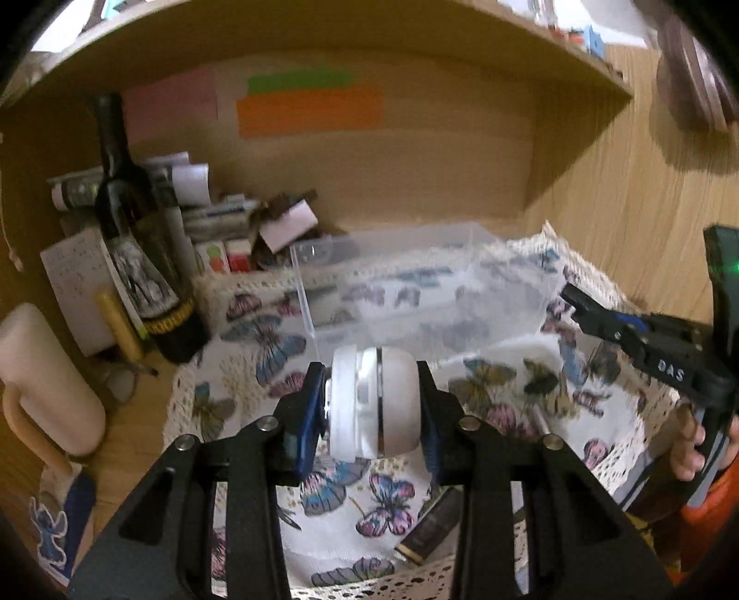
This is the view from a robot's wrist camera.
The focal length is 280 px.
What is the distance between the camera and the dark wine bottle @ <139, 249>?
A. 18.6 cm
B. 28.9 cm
A. 18.6 cm
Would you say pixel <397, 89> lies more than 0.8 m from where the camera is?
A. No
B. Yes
A. No
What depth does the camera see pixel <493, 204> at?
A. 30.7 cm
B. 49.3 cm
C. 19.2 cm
B. 49.3 cm
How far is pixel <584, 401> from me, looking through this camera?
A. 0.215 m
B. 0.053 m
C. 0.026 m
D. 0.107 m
A. 0.215 m
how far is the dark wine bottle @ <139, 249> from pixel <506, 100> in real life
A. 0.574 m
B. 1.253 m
A. 0.574 m
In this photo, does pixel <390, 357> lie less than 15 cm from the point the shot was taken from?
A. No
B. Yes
B. Yes
